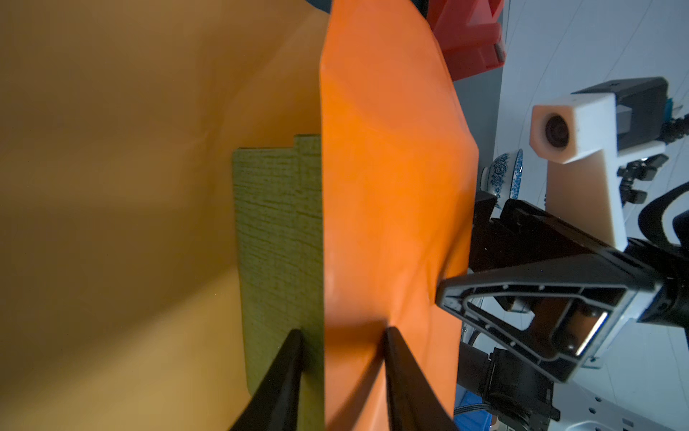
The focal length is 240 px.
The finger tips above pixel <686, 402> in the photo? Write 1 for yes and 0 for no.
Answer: 1
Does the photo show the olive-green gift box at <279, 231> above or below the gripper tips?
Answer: above
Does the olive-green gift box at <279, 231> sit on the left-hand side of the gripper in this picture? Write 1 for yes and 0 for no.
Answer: 1
